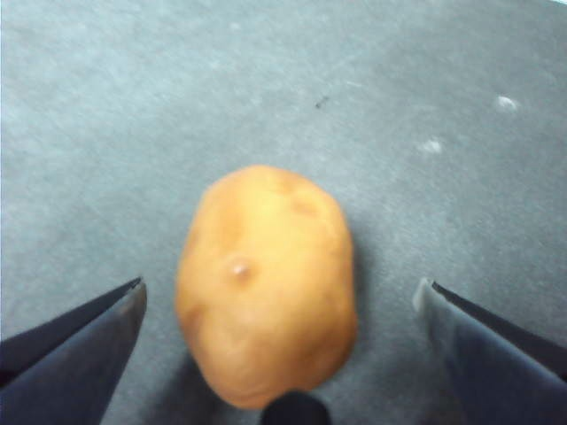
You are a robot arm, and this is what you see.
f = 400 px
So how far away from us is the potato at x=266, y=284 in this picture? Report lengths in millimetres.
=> 117mm
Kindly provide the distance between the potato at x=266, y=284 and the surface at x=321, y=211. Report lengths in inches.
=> 1.4in
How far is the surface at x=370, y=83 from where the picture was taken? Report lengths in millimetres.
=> 274mm
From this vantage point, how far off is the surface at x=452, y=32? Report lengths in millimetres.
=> 324mm
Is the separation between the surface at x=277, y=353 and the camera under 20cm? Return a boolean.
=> true
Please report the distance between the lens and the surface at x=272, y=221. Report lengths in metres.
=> 0.133m
